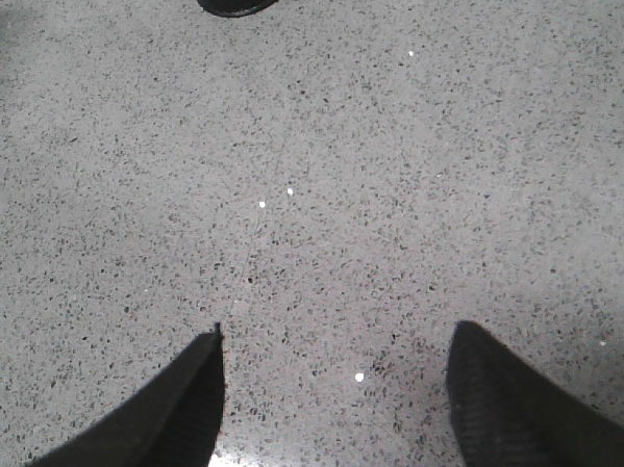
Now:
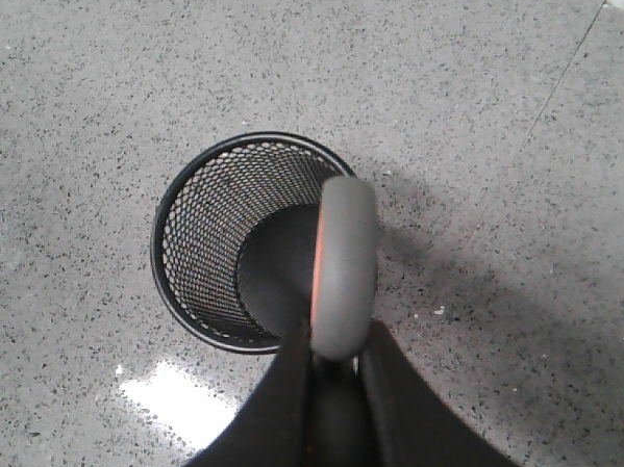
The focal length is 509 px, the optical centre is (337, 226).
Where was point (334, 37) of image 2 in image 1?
out of view
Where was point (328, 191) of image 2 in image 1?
out of view
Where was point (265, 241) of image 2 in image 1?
out of view
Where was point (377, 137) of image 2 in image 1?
out of view
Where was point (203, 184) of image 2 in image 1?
out of view
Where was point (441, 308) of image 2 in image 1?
out of view
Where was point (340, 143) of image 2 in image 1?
out of view
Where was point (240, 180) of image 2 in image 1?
out of view
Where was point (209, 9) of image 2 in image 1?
out of view
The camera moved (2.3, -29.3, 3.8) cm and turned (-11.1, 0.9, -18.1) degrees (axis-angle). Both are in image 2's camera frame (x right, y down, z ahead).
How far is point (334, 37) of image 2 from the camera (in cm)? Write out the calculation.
Same point in image 1: out of view, so can't triangulate
Depth by eye ~ 33.1 cm
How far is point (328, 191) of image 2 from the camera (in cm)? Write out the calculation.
Same point in image 1: out of view, so can't triangulate
Depth by eye ~ 9.9 cm
